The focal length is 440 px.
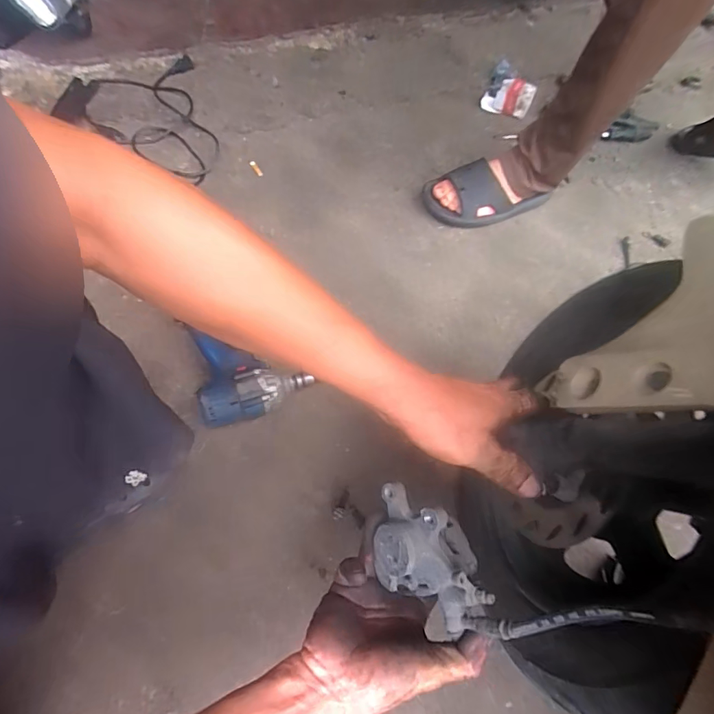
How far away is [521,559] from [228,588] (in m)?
0.333

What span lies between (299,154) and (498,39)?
0.609 metres

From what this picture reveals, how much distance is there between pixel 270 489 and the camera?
565 mm

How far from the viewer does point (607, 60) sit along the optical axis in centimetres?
56.5

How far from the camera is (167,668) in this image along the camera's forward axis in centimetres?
47.0

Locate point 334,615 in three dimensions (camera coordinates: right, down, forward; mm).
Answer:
(-18, 197, 332)

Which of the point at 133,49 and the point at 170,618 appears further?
the point at 133,49

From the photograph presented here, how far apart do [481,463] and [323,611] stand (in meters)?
0.171

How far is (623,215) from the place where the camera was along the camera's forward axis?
0.834 metres

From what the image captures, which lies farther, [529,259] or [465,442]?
[529,259]

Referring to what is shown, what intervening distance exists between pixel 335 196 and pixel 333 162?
109mm

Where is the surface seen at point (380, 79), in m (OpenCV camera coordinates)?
(0.054, -0.635, 1.000)

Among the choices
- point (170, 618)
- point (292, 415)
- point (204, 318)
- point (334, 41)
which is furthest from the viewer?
point (334, 41)

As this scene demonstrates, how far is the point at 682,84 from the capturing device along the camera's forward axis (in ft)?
3.451

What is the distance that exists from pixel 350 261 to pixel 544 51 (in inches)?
30.70

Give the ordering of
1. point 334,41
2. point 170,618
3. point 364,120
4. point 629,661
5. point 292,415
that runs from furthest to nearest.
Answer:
point 334,41
point 364,120
point 292,415
point 170,618
point 629,661

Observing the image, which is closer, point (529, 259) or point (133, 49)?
point (529, 259)

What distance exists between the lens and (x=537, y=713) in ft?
1.510

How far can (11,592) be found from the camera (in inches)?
9.98

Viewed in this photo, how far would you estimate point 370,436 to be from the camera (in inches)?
23.38

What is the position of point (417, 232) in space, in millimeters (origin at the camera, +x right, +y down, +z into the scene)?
(110, -228, 798)

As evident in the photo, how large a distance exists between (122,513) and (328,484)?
0.791 ft

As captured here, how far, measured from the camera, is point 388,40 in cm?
105.5
